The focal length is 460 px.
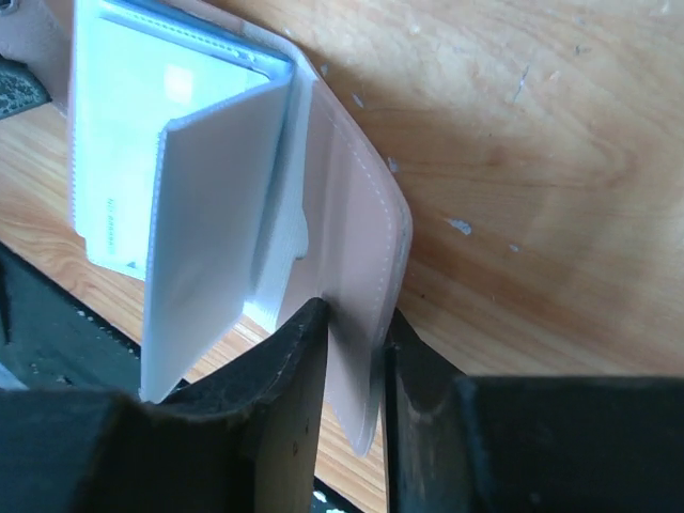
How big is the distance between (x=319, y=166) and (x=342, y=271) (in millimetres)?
33

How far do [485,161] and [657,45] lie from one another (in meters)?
0.043

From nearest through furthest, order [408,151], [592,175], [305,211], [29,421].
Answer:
[29,421] < [592,175] < [408,151] < [305,211]

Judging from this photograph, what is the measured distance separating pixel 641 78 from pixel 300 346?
9.4 centimetres

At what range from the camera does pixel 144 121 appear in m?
0.146

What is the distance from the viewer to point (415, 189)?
0.429ft

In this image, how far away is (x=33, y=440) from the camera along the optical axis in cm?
3.3

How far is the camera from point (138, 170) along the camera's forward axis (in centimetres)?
15.4

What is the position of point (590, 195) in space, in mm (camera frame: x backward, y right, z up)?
(-105, 59, 15)

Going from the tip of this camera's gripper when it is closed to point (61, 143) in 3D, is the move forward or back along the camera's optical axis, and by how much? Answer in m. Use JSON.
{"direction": "forward", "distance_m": 0.082}

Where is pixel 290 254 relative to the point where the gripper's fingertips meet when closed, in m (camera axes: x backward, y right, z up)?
(-0.011, -0.021, 0.018)

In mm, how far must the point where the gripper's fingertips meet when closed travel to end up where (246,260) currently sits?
41

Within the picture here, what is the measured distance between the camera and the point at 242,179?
0.450ft

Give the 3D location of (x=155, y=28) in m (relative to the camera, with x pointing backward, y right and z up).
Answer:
(-0.133, -0.053, 0.065)

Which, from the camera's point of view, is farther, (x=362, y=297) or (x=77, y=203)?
(x=77, y=203)

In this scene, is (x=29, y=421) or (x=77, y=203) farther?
(x=77, y=203)

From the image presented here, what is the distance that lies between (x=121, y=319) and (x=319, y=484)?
0.453 feet

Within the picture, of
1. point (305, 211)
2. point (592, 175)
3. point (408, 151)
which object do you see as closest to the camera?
point (592, 175)

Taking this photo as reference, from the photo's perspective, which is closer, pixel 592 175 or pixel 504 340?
pixel 592 175

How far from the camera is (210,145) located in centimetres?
11.8

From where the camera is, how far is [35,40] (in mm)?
160

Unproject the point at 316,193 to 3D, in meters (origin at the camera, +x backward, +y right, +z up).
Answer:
(-0.142, -0.007, 0.019)

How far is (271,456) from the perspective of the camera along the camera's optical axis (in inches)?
3.12

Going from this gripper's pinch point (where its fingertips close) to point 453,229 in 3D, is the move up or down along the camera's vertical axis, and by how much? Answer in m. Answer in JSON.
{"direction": "up", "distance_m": 0.025}

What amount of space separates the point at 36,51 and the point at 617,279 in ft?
0.640

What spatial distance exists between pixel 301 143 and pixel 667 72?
95 millimetres

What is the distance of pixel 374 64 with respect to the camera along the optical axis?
12.5 cm
